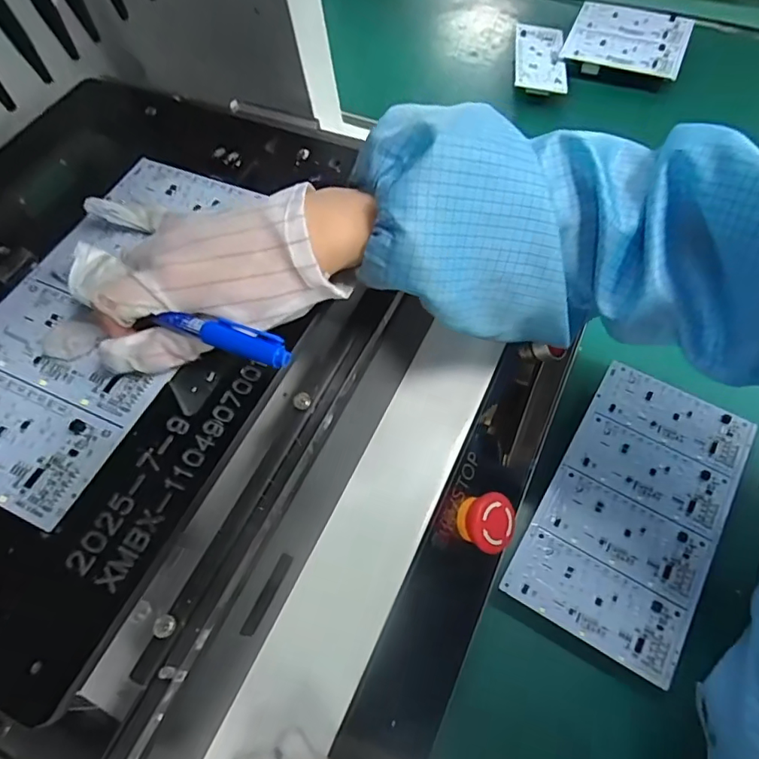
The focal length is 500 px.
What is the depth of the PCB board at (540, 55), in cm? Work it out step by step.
Edges: (541, 26), (542, 96)
Actual size ≈ 7.9 cm
Size in pixels = sqrt((542 - 541)^2 + (96 - 26)^2) = 70 px
Depth = focal length * actual size / size in pixels = 500 * 7.9 / 70 = 56.4 cm
